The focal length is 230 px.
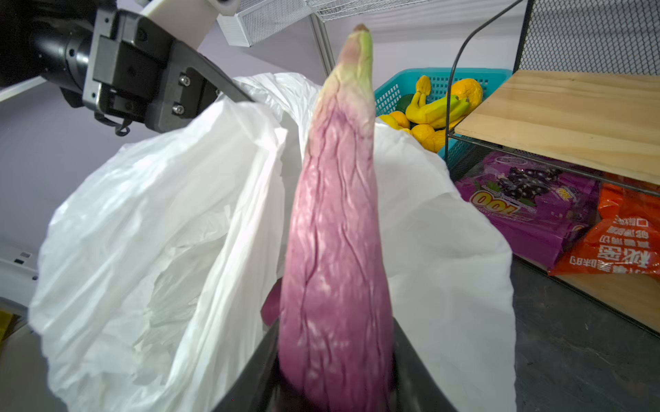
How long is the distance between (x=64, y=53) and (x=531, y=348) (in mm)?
502

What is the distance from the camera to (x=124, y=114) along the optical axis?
173mm

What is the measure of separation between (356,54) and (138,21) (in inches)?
6.66

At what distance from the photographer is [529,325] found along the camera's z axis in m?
0.270

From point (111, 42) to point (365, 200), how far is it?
20.5 centimetres

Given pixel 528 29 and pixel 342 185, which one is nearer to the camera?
pixel 342 185

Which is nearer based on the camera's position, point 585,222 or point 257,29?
point 585,222

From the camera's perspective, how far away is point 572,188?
0.289 meters

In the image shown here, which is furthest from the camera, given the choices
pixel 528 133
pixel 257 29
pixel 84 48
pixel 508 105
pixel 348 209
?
pixel 257 29

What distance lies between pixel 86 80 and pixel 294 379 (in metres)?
0.221

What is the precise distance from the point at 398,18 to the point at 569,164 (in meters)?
0.500

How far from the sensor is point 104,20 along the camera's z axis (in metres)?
0.153

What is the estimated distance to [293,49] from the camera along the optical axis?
2.399 ft

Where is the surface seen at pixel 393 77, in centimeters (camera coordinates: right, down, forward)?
(15.5, -29.5, 59.9)

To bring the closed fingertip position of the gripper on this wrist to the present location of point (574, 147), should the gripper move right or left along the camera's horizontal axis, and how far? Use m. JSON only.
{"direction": "right", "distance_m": 0.221}

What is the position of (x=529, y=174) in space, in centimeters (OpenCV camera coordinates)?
(26.7, -3.0, 31.5)

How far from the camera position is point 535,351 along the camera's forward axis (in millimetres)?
254

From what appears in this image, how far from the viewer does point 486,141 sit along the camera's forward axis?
0.265 metres

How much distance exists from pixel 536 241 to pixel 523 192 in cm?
7.2

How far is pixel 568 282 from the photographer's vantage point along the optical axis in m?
0.280

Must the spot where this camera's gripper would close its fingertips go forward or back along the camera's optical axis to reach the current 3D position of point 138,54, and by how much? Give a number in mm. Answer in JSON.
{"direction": "forward", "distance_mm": 69}

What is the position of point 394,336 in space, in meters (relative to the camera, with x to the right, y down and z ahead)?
(0.020, 0.044, 0.078)

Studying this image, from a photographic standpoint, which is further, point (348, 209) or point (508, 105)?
point (508, 105)

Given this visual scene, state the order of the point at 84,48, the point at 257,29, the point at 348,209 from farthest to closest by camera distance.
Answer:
1. the point at 257,29
2. the point at 84,48
3. the point at 348,209

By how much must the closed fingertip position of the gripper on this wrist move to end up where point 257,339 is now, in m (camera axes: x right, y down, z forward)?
(-0.032, 0.007, 0.005)

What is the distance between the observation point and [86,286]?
3.09 inches

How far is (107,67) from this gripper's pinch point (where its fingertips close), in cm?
21.0
